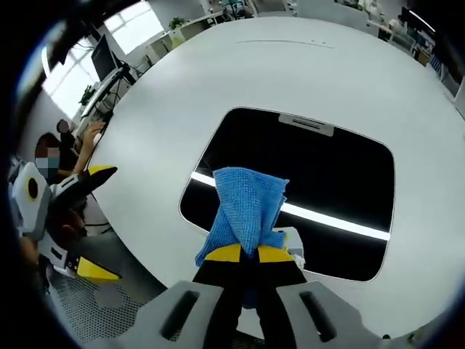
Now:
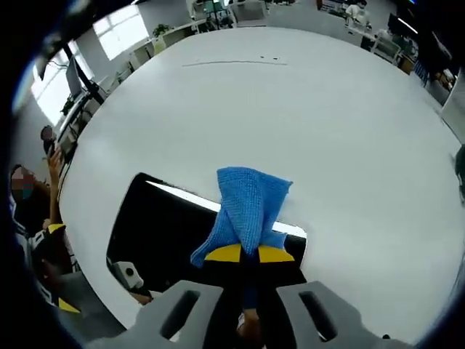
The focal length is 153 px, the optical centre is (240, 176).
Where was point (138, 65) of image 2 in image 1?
[156, 57]
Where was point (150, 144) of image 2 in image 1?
[238, 90]
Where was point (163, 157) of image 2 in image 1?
[261, 98]
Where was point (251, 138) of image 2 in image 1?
[334, 92]
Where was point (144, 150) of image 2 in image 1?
[231, 95]
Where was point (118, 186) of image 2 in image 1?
[200, 125]
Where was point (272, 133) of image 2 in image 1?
[346, 91]
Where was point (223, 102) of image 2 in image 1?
[300, 68]
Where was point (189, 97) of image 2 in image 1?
[264, 62]
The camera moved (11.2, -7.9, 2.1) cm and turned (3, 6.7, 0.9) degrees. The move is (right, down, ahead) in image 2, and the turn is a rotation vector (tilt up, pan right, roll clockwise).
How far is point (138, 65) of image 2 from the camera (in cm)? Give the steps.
Match in image 1: (156, 57)
Lens distortion: too large to triangulate
Depth by eye ~ 250.4 cm
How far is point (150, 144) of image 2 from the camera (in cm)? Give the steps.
Match in image 1: (238, 90)
Lens distortion: too large to triangulate
Depth by eye ~ 21.2 cm
